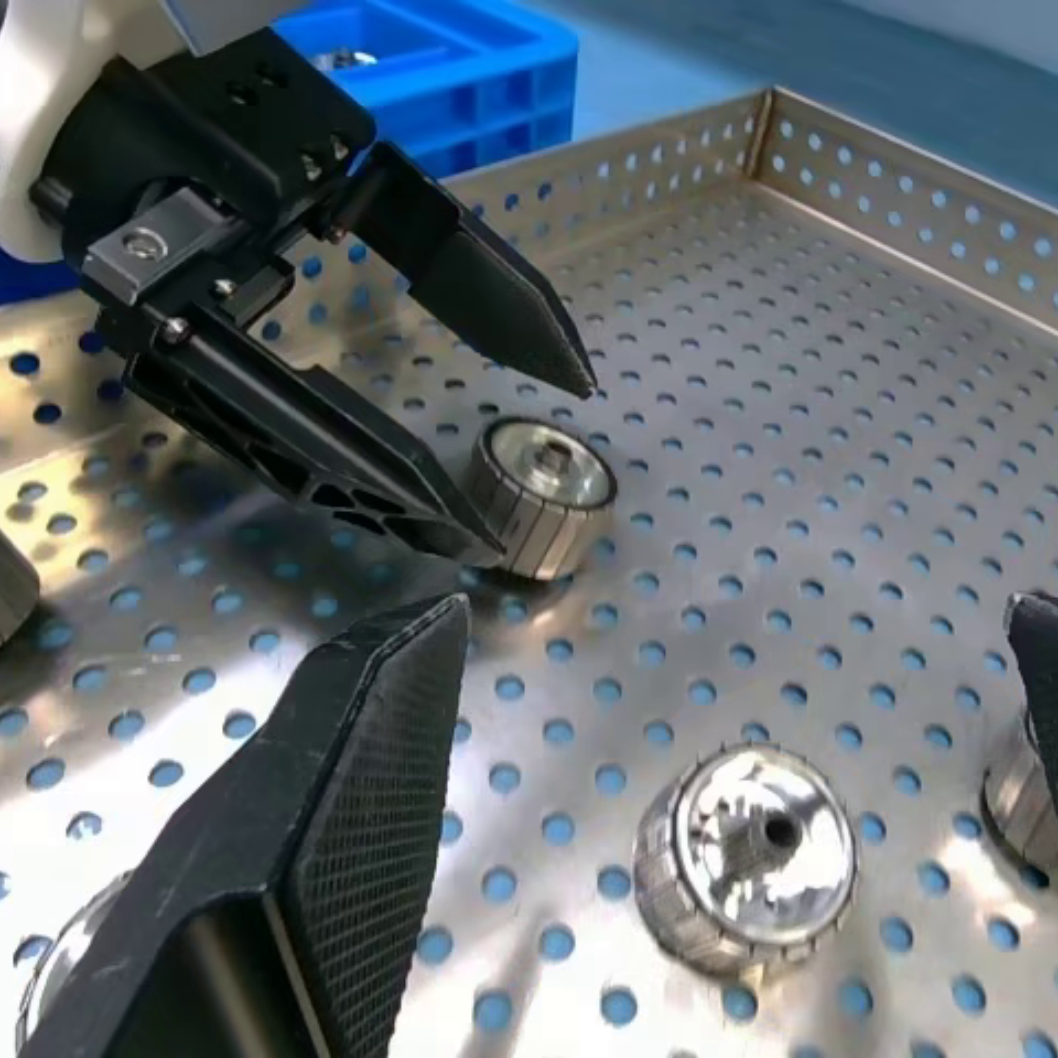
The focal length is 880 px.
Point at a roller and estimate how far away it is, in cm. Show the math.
Pixel: (746, 856)
Opposite edges: (649, 926), (839, 805)
Size in the image = √((839 − 649)² + (926 − 805)²) = 225 px
True size ≈ 4.1 cm
Depth = focal length × true size ÷ size in the image = 880 × 4.1 ÷ 225 = 16.0 cm
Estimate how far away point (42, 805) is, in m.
0.157
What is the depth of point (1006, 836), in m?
0.183
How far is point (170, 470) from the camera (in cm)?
21.7
